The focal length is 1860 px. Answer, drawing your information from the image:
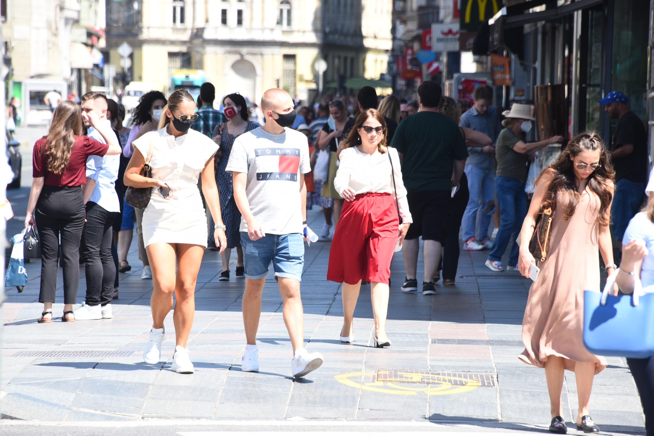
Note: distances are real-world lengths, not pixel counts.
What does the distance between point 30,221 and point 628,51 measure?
364 inches

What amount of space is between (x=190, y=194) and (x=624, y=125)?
816cm

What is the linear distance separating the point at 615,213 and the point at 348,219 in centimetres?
651

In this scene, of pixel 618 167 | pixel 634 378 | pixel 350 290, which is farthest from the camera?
pixel 618 167

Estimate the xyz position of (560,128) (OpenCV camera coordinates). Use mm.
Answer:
(2865, -1099, 22906)

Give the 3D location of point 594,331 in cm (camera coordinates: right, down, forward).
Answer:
(119, 50, 828)

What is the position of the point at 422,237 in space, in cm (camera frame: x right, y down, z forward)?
(91, 18, 1770)

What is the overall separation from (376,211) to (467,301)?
13.0 ft

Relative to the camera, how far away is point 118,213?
16.5 metres

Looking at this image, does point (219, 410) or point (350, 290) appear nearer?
point (219, 410)

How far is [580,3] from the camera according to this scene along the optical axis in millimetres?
21219

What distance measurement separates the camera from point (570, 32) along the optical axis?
27453mm

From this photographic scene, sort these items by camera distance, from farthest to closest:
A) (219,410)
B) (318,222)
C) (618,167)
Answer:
(318,222) → (618,167) → (219,410)

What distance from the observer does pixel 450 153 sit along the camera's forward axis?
17750 mm

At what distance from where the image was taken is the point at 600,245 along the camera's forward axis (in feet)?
32.1

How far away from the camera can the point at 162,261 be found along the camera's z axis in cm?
1158

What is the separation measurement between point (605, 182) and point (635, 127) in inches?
365

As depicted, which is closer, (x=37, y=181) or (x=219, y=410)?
(x=219, y=410)

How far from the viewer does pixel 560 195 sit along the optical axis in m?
9.77

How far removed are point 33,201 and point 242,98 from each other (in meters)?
4.51

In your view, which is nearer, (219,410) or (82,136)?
(219,410)

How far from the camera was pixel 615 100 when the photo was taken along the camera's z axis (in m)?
19.2

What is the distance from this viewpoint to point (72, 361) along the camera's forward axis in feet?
40.4
